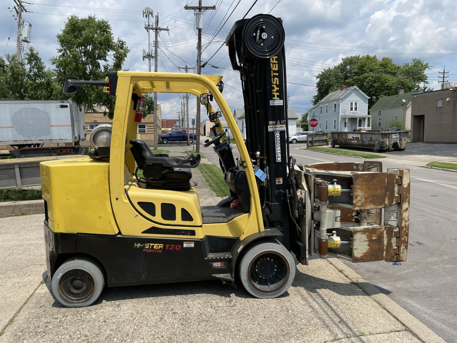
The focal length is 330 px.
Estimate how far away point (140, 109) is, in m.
4.219
